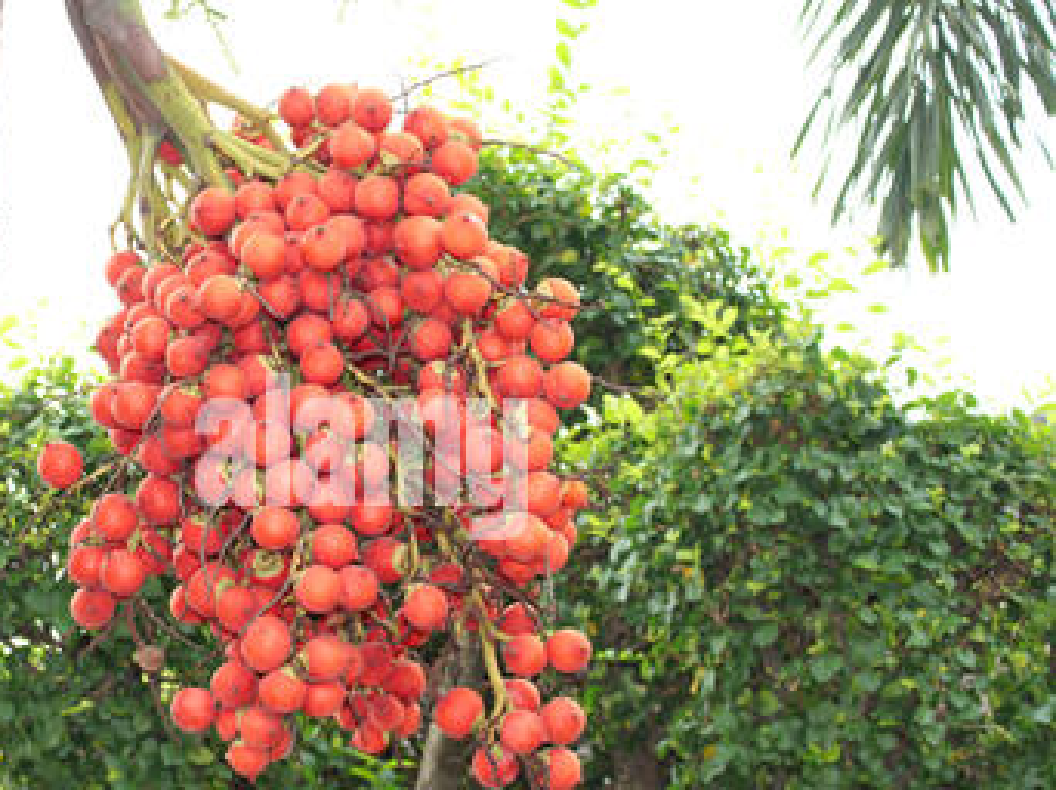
What is the distance between the camera and the fruit bunch?
Looks like 1.51 meters.
Depth reading at the point at x=424, y=263?
Maybe 1.54 meters.
What's the distance to the point at x=344, y=319 from the camera position?
About 1.53 meters from the camera.
depth of the point at x=467, y=427
Looks like 1.51 meters.
Determine whether the point at x=236, y=553 is located at a distance greater than 0.7 meters from the camera. Yes or no?
yes
Could you work out the distance between the point at x=424, y=263 and the fruit bunch seen at x=344, y=452?
Approximately 0.14 meters.
